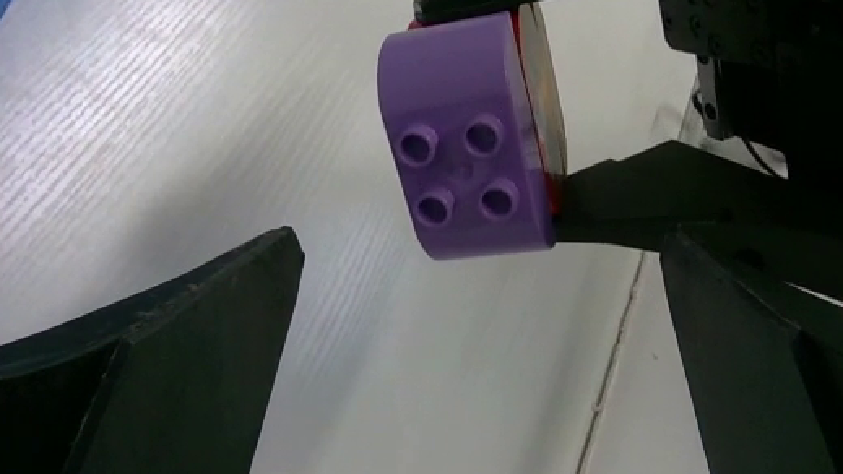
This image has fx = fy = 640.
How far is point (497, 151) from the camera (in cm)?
14.7
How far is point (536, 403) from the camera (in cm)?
42.7
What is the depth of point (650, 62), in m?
0.58
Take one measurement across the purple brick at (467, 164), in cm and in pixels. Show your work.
Actual size ≈ 5.9 cm
Opposite edges: (437, 26), (487, 254)
Size in pixels = √((487 − 437)² + (254 − 26)²) = 233 px
